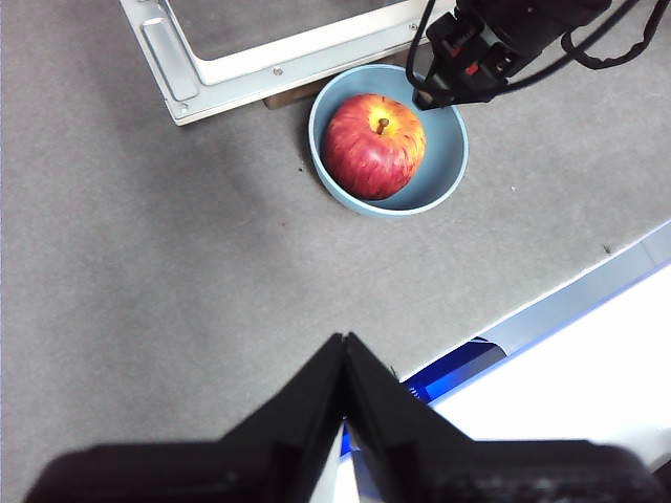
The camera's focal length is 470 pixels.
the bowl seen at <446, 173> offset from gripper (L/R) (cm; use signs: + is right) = 7.7
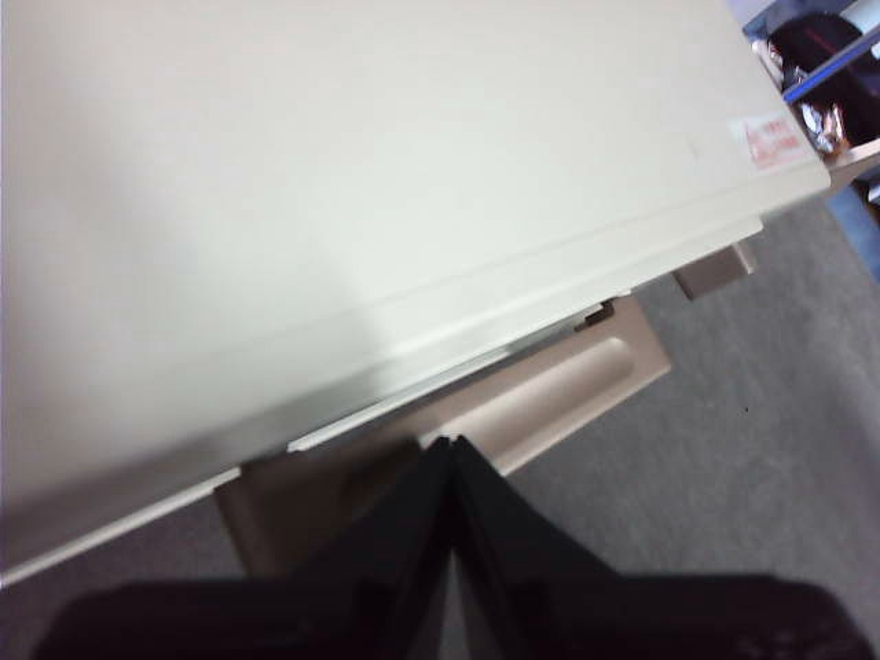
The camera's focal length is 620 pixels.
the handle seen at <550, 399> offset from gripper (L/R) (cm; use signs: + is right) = 2.6
